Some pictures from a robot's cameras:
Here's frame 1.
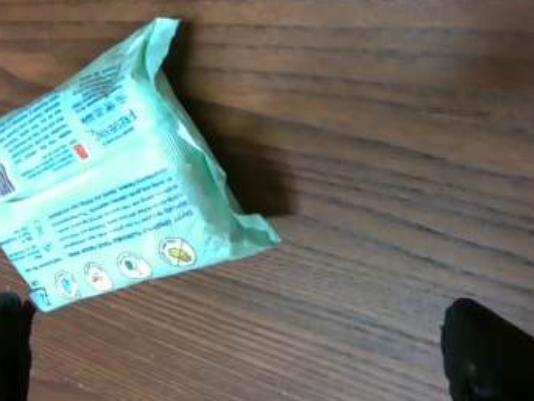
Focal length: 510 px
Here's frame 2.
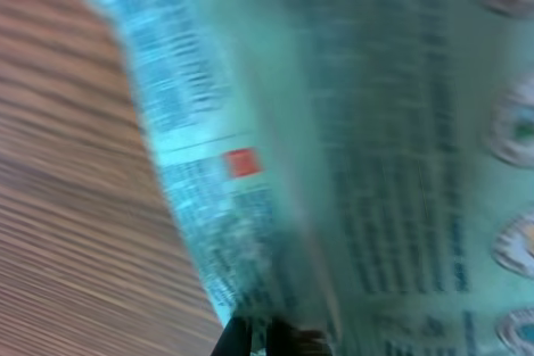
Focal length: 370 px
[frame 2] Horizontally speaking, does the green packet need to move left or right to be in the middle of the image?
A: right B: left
B
